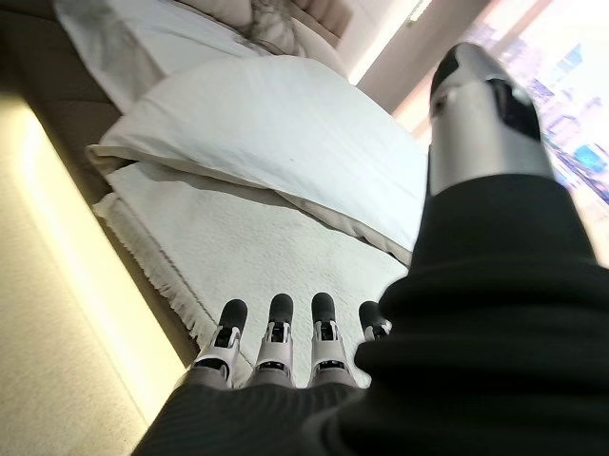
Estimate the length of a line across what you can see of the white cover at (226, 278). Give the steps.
True size ≈ 27.1 cm
Edges: (195, 336), (274, 193)
Apparent size = sqrt((274 - 195)^2 + (336 - 193)^2) = 163 px
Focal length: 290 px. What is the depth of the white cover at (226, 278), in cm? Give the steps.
Depth = focal length * true size / apparent size = 290 * 27.1 / 163 = 48.2 cm
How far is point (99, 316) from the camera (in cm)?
57.3
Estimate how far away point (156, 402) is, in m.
0.53
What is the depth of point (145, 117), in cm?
51.5
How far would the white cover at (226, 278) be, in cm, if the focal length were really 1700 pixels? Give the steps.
Depth = focal length * true size / apparent size = 1700 * 27.1 / 163 = 282.6 cm
